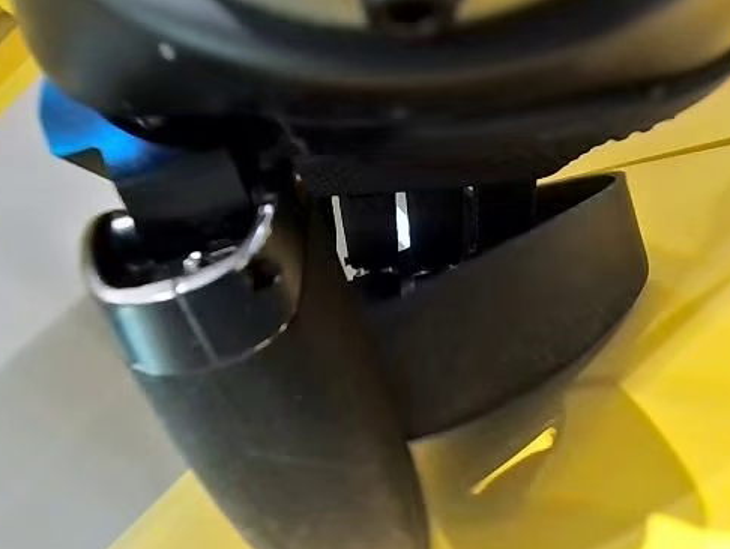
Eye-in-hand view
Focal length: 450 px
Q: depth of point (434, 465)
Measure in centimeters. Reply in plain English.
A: The distance from the camera to point (434, 465) is 13 centimeters.
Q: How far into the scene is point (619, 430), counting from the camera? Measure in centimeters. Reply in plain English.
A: The z-distance from the camera to point (619, 430) is 11 centimeters.
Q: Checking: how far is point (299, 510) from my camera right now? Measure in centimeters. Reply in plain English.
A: The distance between the lens and point (299, 510) is 7 centimeters.
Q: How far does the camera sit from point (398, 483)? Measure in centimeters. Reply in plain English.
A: The z-distance from the camera to point (398, 483) is 7 centimeters.
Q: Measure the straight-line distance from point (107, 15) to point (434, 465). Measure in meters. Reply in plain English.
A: The vector from point (107, 15) to point (434, 465) has a length of 0.13 meters.
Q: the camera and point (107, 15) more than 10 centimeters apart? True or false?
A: false
